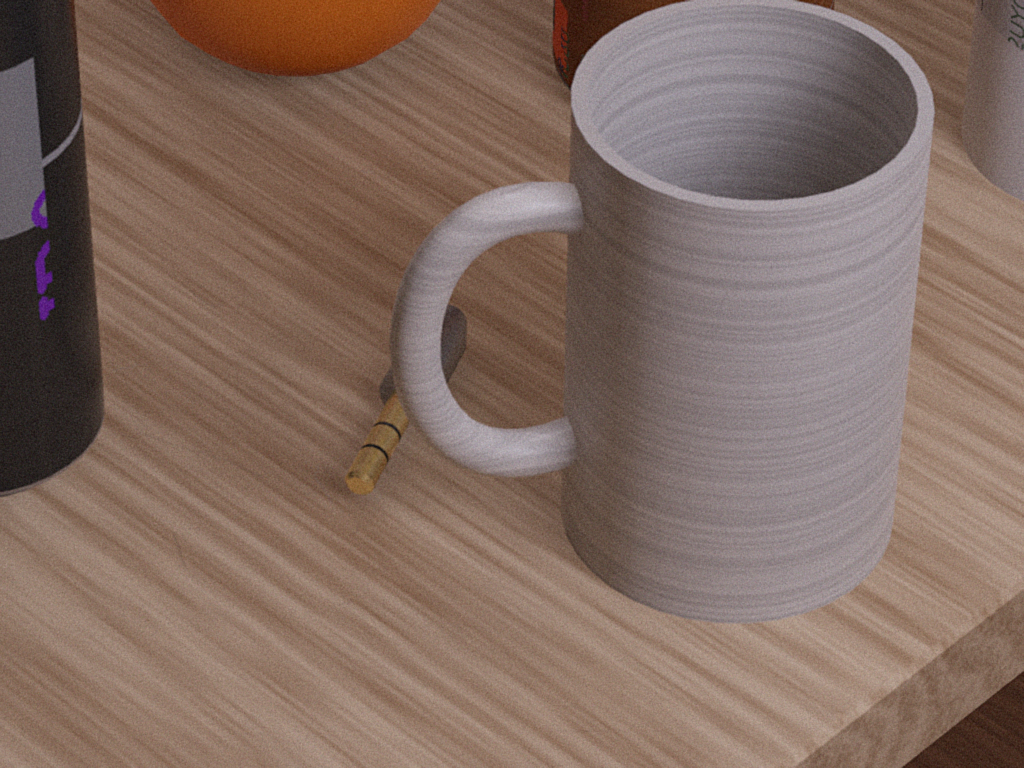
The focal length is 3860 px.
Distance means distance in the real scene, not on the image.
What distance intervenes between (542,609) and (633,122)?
10.0 centimetres

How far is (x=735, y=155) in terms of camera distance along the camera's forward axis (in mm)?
782

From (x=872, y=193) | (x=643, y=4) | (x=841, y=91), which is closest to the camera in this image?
(x=872, y=193)

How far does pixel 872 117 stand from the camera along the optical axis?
2.493 ft

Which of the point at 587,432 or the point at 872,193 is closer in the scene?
the point at 872,193

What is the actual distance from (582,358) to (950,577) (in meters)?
0.093

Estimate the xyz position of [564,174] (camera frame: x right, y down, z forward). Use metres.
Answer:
(0.012, -0.048, 0.889)

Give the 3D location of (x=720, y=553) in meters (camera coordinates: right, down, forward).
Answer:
(0.041, 0.034, 0.764)

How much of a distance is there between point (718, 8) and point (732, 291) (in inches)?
2.67

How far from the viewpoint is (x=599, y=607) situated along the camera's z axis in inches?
30.67

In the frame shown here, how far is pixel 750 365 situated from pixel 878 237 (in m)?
0.035

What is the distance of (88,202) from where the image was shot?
779 millimetres

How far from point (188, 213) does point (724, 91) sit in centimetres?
15.7

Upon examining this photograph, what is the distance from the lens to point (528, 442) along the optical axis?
0.773 m

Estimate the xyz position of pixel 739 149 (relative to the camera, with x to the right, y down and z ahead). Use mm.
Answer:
(46, -47, 781)

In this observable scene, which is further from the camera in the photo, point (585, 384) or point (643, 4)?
point (643, 4)

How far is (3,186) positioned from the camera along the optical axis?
74.8 centimetres

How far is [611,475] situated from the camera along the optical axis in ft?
2.509

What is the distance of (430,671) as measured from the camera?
765mm

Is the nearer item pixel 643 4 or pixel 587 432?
pixel 587 432

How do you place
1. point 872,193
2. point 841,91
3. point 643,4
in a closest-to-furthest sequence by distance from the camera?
point 872,193
point 841,91
point 643,4

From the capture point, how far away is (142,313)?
0.849 meters

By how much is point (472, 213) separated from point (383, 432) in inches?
3.39
